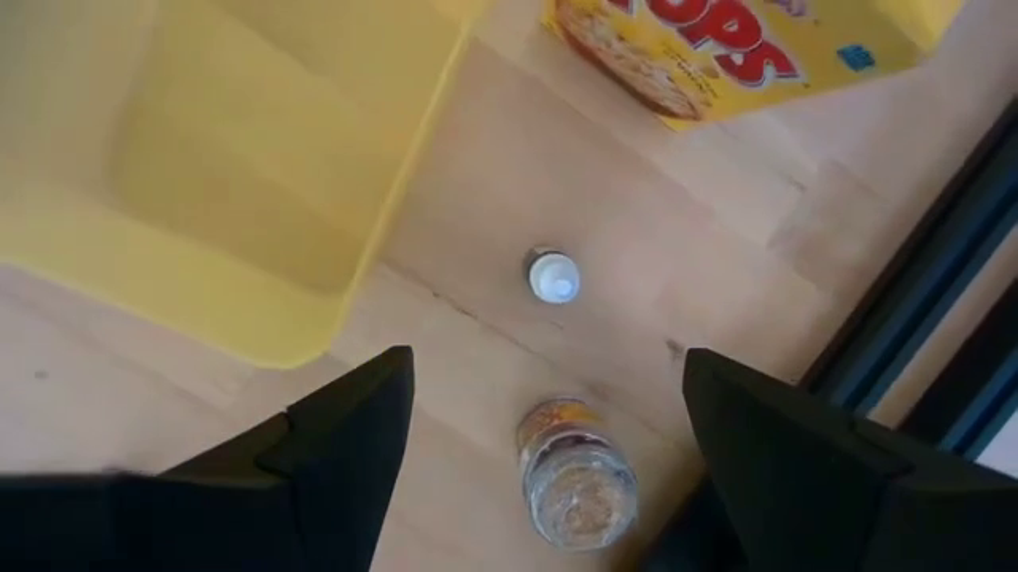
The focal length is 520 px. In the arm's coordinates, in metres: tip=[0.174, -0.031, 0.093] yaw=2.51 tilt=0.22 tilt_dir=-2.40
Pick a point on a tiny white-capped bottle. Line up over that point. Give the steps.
Tiny white-capped bottle: at (552, 282)
Where the gripper would land: (520, 289)
Error right in the picture ≈ 0.008 m
Error up in the picture ≈ 0.010 m
Picture right, in the arm's axes = (cos(yaw), sin(yaw)) = (cos(2.51), sin(2.51)) = (-0.807, 0.590)
Picture up, in the arm's axes = (-sin(yaw), cos(yaw)) = (-0.590, -0.807)
Move = error right × picture right + error up × picture up = 0.008 × (-0.807, 0.590) + 0.010 × (-0.590, -0.807) = (-0.012, -0.003) m
Target = tip + move = (0.174, -0.031) + (-0.012, -0.003) = (0.162, -0.034) m
Distance to move = √((-0.012)² + (-0.003)²) = 0.012 m
Lined up already (within 0.02 m)? 0.012 < 0.02, so yes
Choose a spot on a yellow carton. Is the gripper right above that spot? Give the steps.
Yellow carton: at (748, 50)
Where the gripper would land: (520, 289)
Error right in the picture ≈ 0.053 m
Error up in the picture ≈ 0.076 m
Picture right, in the arm's axes = (cos(yaw), sin(yaw)) = (cos(2.51), sin(2.51)) = (-0.807, 0.590)
Picture up, in the arm's axes = (-sin(yaw), cos(yaw)) = (-0.590, -0.807)
Move = error right × picture right + error up × picture up = 0.053 × (-0.807, 0.590) + 0.076 × (-0.590, -0.807) = (-0.088, -0.030) m
Target = tip + move = (0.174, -0.031) + (-0.088, -0.030) = (0.086, -0.061) m
Distance to move = √((-0.088)² + (-0.030)²) = 0.093 m
Lined up (within 0.02 m)? 0.093 ≥ 0.02, so no
